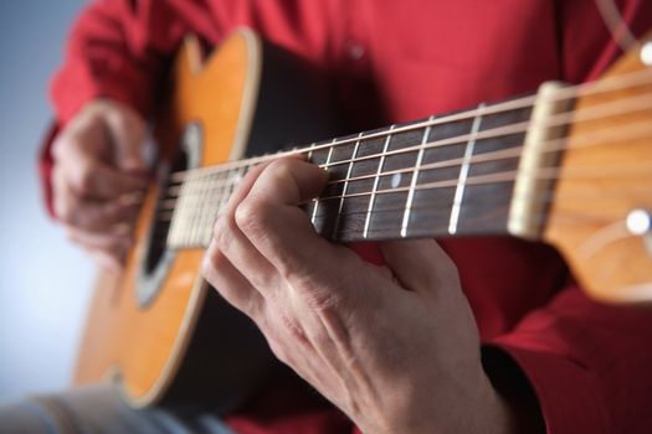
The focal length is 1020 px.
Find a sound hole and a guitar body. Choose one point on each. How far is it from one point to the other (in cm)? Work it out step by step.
Sound hole: at (163, 217), depth ≈ 64.7 cm
Guitar body: at (165, 287), depth ≈ 61.4 cm
Gap across the image ≈ 4.3 cm
Depth gap = 64.7 − 61.4 = 3.3 cm
Straight-line distance = √(gap across the image² + depth gap²) = √(4.3² + 3.3²) = 5.4 cm
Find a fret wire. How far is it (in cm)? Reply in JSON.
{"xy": [465, 172], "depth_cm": 37.2}
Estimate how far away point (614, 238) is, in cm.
33.3
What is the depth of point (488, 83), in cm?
53.2
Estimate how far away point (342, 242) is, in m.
0.412
